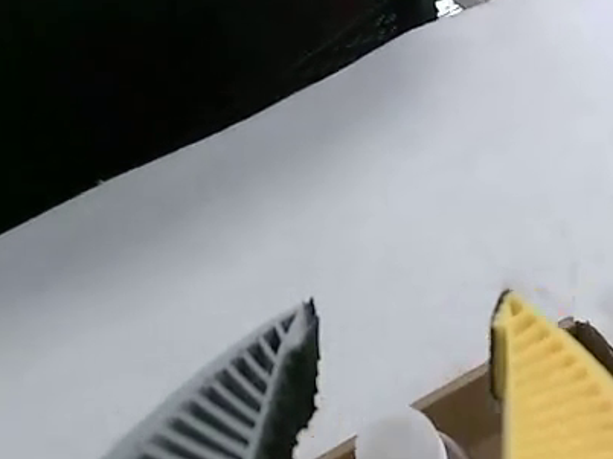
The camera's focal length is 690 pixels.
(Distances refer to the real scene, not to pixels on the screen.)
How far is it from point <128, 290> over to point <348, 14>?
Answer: 31 centimetres
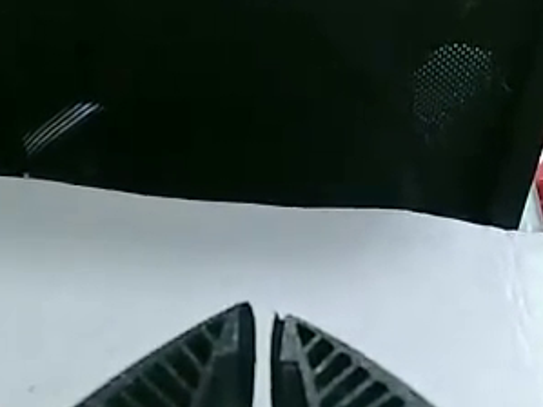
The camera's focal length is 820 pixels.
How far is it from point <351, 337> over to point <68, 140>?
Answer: 33 centimetres
